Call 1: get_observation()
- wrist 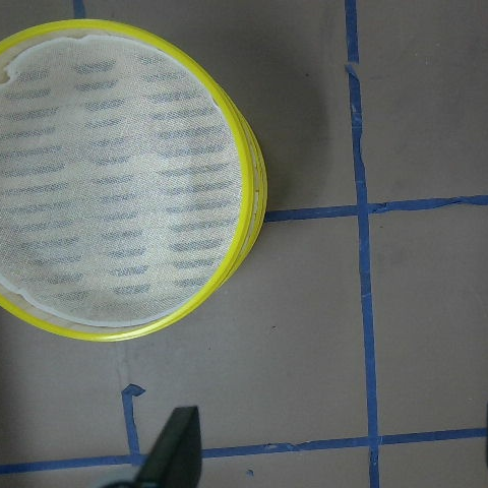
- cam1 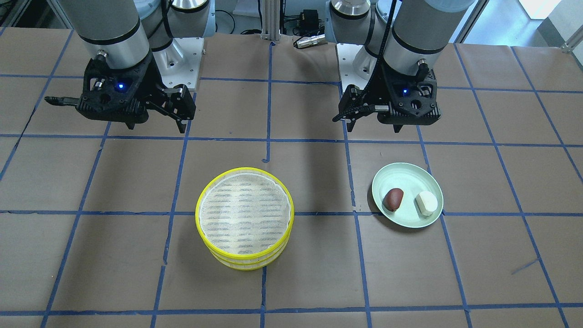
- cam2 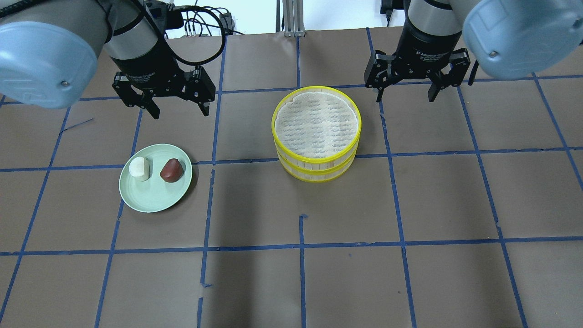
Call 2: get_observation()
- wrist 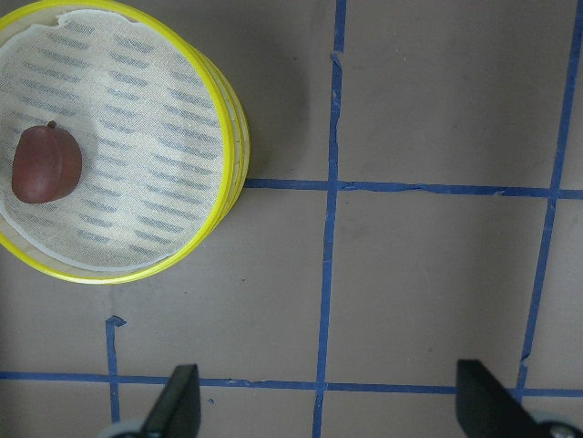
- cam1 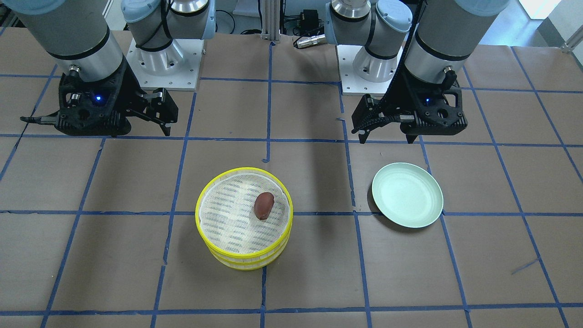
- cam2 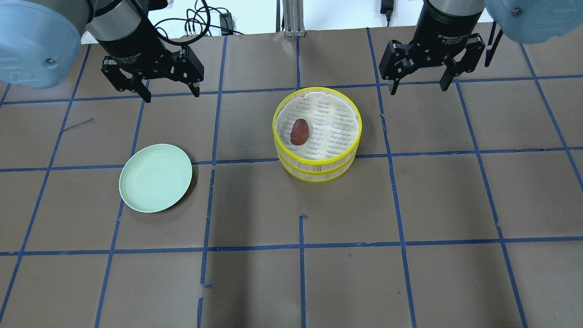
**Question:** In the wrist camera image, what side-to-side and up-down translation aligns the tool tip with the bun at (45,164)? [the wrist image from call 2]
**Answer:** The move is 20.4 centimetres to the left and 8.3 centimetres up.

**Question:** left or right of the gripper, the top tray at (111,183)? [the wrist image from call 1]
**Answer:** For the top tray at (111,183), it's left.

